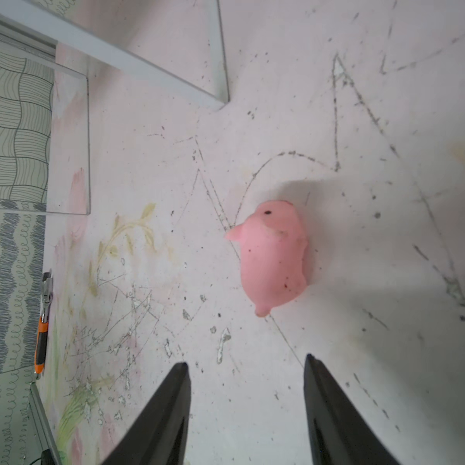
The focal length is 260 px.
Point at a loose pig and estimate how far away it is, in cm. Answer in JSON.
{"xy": [272, 258], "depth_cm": 11.0}
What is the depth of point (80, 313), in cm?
37.2
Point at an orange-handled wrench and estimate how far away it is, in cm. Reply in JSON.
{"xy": [41, 334], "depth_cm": 50.5}
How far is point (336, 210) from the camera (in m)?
0.117
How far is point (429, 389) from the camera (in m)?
0.091
